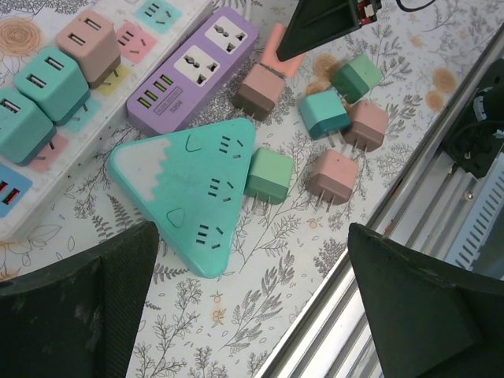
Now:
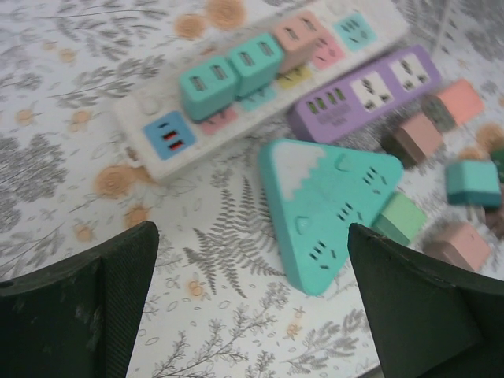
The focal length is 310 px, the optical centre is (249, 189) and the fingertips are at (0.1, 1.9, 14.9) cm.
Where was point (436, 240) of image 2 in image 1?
[312, 176]
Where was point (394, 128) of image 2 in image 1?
[237, 91]
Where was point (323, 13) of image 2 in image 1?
[120, 6]
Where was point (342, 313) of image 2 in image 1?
[257, 279]
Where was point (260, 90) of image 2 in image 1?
[82, 106]
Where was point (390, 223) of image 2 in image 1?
[263, 179]
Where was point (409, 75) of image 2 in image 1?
[228, 38]
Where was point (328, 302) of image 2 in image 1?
[240, 275]
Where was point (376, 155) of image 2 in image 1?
[224, 123]
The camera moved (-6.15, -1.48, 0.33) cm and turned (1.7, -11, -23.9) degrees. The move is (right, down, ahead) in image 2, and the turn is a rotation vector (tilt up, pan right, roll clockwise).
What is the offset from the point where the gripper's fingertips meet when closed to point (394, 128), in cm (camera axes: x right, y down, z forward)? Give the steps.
Same point in image 1: (237, 91)
Lens distortion: small
Corrected for the turn = (237, 91) rotated by (-1.7, 11, 23.9) degrees = (335, 115)
Parallax in x = 335 − 394 = -59 px
Pixels from centre = 335 − 249 = 86 px
Depth = (focal length × move right − pixels from centre × move ahead) / parallax = (310 × (-6.15) − 86 × 0.33) / (-59) = (-1906.5 − 28.38) / (-59) = -1934.88 / (-59) = 32.8 cm
Right of the camera ≈ 15.6 cm
Down from the camera ≈ -6.5 cm
From the fingertips = (right, down, depth) − fingertips = (15.6, -6.5, 32.8) − (0.1, 1.9, 14.9) = (15.5, -8.4, 17.9) cm
Is that point where the fingertips would close? no
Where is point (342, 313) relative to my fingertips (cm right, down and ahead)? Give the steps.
Same point in image 1: (257, 279)
Lens distortion: small
Corrected for the turn = (257, 279) rotated by (-1.7, 11, 23.9) degrees = (276, 298)
Parallax in x = 276 − 342 = -66 px
Pixels from centre = 276 − 249 = 27 px
Depth = (focal length × move right − pixels from centre × move ahead) / parallax = (310 × (-6.15) − 27 × 0.33) / (-66) = (-1906.5 − 8.91) / (-66) = -1915.41 / (-66) = 29.0 cm
Right of the camera ≈ 8.8 cm
Down from the camera ≈ 11.8 cm
From the fingertips = (right, down, depth) − fingertips = (8.8, 11.8, 29.0) − (0.1, 1.9, 14.9) = (8.7, 9.9, 14.1) cm
Is that point where the fingertips would close? no
